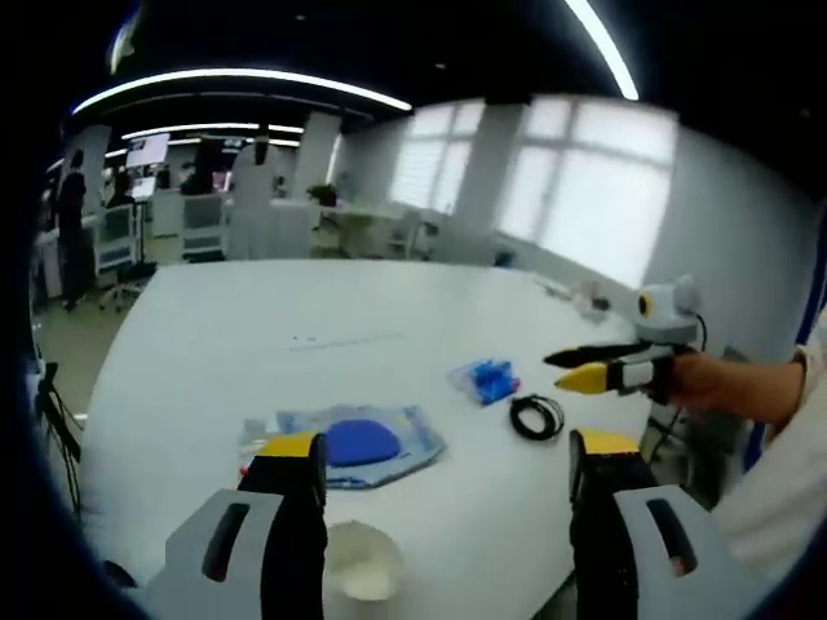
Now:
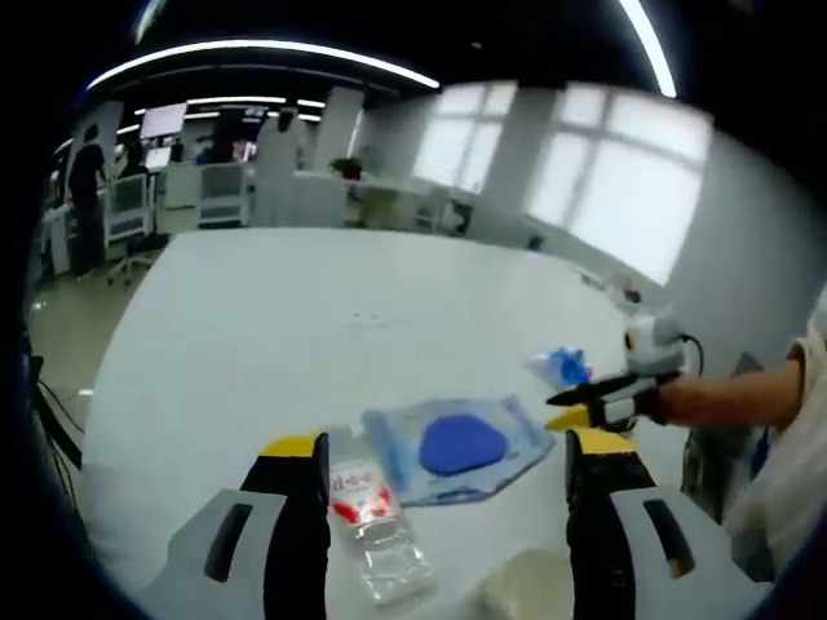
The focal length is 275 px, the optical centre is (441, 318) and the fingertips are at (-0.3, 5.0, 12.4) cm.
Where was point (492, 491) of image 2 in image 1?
[376, 483]
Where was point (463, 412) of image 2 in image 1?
[364, 418]
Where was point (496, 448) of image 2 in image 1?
[389, 449]
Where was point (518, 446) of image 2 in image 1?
[411, 448]
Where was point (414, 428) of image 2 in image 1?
[317, 428]
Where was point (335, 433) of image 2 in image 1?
[254, 426]
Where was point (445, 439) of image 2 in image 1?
[344, 439]
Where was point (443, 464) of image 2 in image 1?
[338, 457]
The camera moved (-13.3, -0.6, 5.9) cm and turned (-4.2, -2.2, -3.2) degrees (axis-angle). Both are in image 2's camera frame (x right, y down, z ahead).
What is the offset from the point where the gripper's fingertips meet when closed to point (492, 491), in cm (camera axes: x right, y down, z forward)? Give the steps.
In image 1: (376, 483)
Lens distortion: too large to triangulate
Estimated depth ≈ 25.1 cm
Right of the camera ≈ 5.6 cm
Down from the camera ≈ 18.6 cm
Offset = (right, down, depth) − fingertips = (5.6, 18.6, 25.1) − (-0.3, 5.0, 12.4) = (5.9, 13.6, 12.7) cm
Is that point where the fingertips would close? no
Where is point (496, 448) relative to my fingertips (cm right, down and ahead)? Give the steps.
In image 1: (389, 449)
Lens distortion: too large to triangulate
Estimated depth ≈ 29.5 cm
Right of the camera ≈ 6.6 cm
Down from the camera ≈ 15.4 cm
Offset = (right, down, depth) − fingertips = (6.6, 15.4, 29.5) − (-0.3, 5.0, 12.4) = (6.9, 10.4, 17.1) cm
Is that point where the fingertips would close? no
